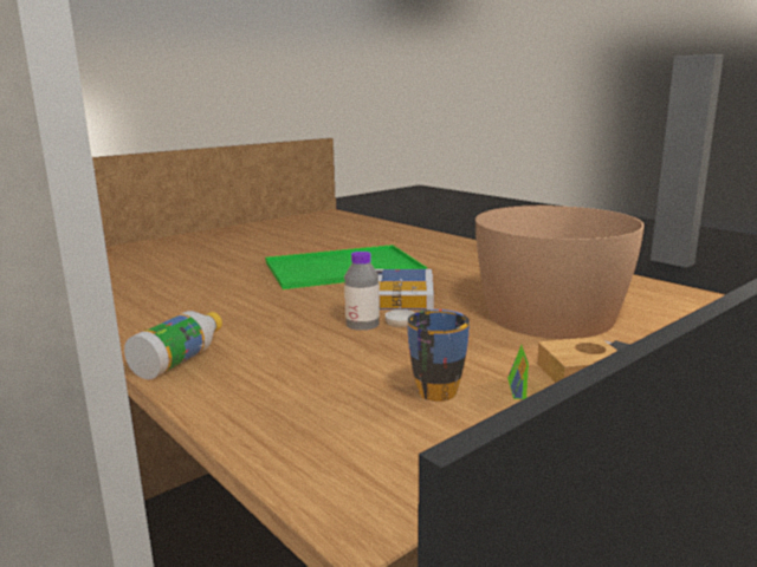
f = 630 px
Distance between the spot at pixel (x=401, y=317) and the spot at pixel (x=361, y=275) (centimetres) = 11
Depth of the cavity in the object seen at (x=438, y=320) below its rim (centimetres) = 9
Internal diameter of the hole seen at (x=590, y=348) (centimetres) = 4
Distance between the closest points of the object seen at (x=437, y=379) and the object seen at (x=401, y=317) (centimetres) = 19
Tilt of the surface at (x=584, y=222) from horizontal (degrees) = 86
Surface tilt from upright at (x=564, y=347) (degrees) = 90
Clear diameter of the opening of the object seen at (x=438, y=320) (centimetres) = 7
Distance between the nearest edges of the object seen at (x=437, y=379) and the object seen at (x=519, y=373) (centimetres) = 7
